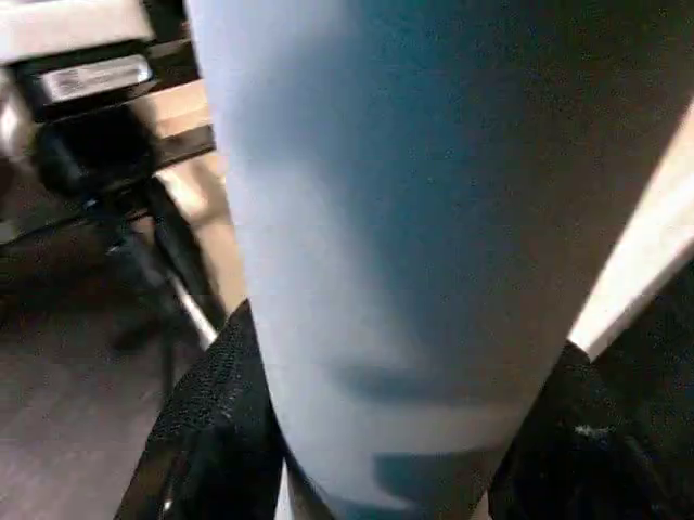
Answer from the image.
Q: Okay, the tube near (381, 217) versus the point at (88, 400): which one's closer to the camera?
A: the tube near (381, 217)
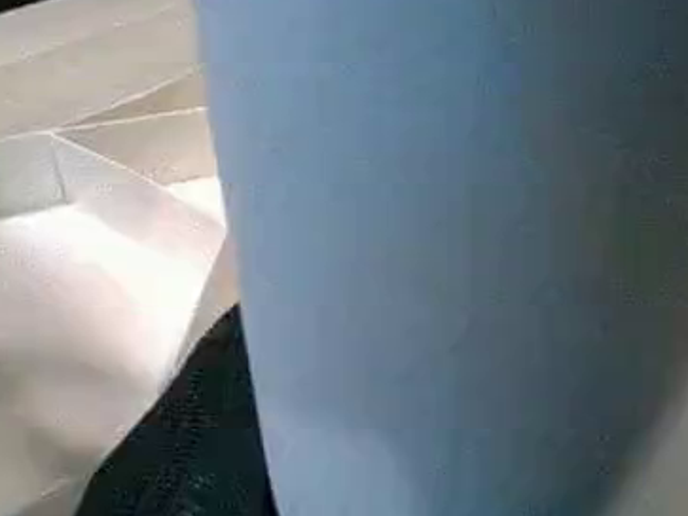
Q: Okay, the point at (450, 494) versus the point at (69, 152): which one's closer to the camera?
A: the point at (450, 494)
